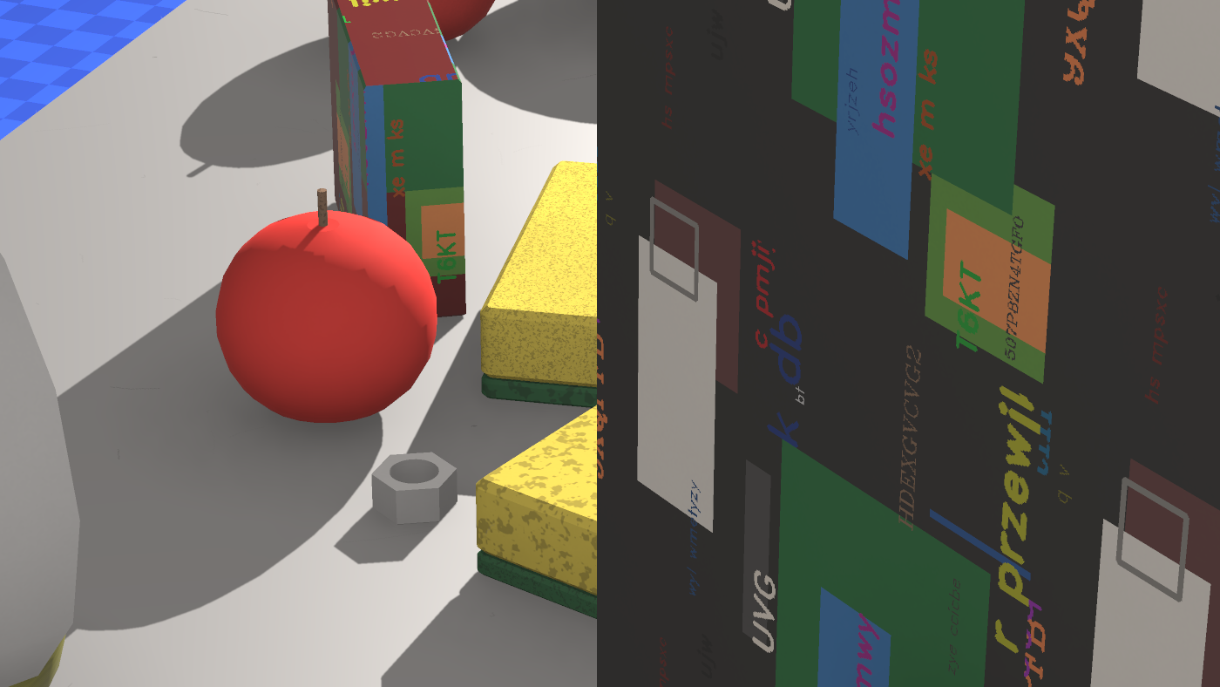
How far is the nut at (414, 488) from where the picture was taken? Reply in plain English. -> The depth at the nut at (414, 488) is 89.5 cm.
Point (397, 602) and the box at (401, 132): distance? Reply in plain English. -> In the real scene, point (397, 602) and the box at (401, 132) are separated by 16.6 cm, point to point.
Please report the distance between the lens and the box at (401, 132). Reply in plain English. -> From the viewpoint of this photo, the box at (401, 132) is 97.6 cm away.
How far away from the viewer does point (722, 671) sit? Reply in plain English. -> From the viewpoint of this photo, point (722, 671) is 67.6 cm away.
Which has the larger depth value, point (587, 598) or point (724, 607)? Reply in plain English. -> Of point (587, 598) and point (724, 607), the more remote from the camera is point (587, 598).
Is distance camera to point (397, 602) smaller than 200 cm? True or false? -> True.
